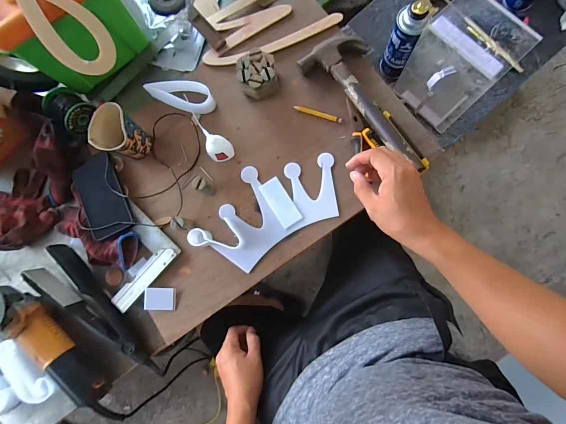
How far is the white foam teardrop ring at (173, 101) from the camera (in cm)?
59.1
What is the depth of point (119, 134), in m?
0.523
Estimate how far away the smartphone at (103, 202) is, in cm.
56.9
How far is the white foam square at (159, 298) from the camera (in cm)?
55.1
